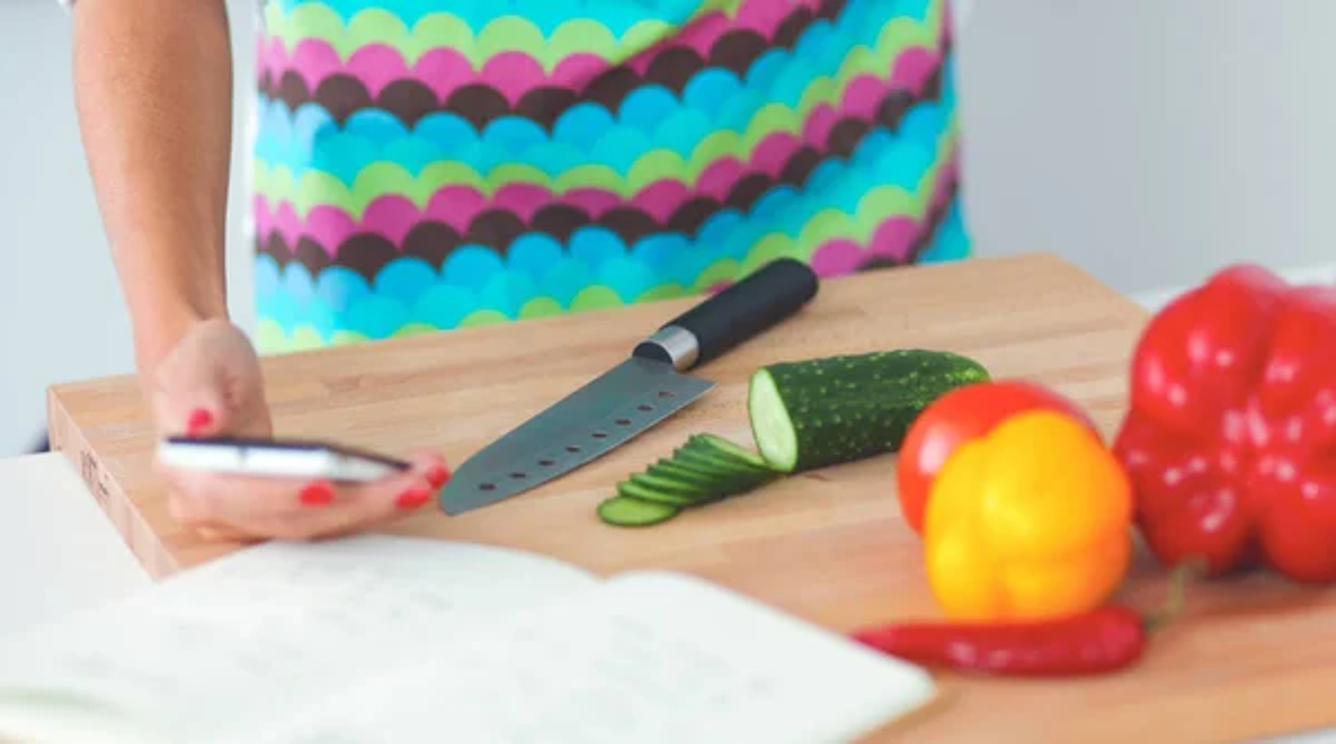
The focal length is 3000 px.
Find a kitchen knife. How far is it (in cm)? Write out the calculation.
Pixel: (631, 388)
Edges: (448, 513), (813, 272)
Size in pixels = √((813 − 448)² + (513 − 272)²) = 437 px
Physical size ≈ 22.0 cm
Distance from the camera = focal length × physical size / size in pixels = 3000 × 22.0 / 437 = 151.0 cm
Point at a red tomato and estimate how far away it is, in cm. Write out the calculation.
Pixel: (963, 428)
Edges: (898, 475), (1043, 386)
Size in pixels = √((1043 − 898)² + (475 − 386)²) = 170 px
Physical size ≈ 7.3 cm
Distance from the camera = focal length × physical size / size in pixels = 3000 × 7.3 / 170 = 128.8 cm
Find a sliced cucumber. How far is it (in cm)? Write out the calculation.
Pixel: (796, 431)
Edges: (600, 515), (969, 359)
Size in pixels = √((969 − 600)² + (515 − 359)²) = 401 px
Physical size ≈ 19.0 cm
Distance from the camera = focal length × physical size / size in pixels = 3000 × 19.0 / 401 = 142.1 cm
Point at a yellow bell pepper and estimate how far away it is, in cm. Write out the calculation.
Pixel: (1029, 522)
Edges: (938, 600), (1107, 451)
Size in pixels = √((1107 − 938)² + (600 − 451)²) = 225 px
Physical size ≈ 9.3 cm
Distance from the camera = focal length × physical size / size in pixels = 3000 × 9.3 / 225 = 124.0 cm
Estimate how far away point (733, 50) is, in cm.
177.1
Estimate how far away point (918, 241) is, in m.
1.847
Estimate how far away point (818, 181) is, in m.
1.825
